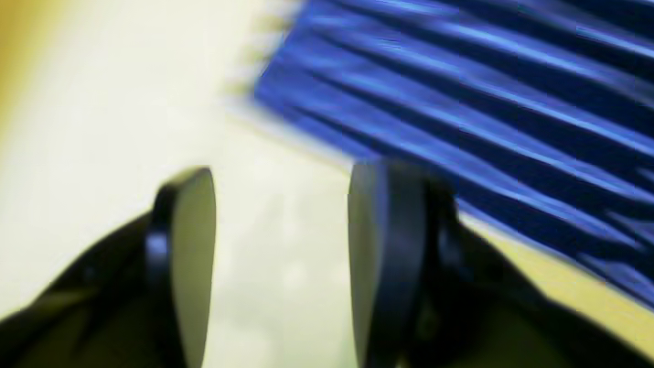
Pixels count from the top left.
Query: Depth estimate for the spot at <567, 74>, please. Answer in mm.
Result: 284
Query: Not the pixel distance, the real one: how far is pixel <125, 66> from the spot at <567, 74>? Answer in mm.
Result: 286
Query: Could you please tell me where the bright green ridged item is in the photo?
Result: It's blue, at the upper right.
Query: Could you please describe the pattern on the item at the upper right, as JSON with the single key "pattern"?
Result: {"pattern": "diagonal light and dark bands"}
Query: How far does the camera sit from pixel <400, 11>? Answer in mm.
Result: 307
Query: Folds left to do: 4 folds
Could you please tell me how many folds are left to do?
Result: 4 folds
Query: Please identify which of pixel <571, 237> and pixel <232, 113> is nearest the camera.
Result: pixel <571, 237>
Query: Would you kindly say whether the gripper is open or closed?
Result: The gripper is open, with a clear gap between its two fingers.
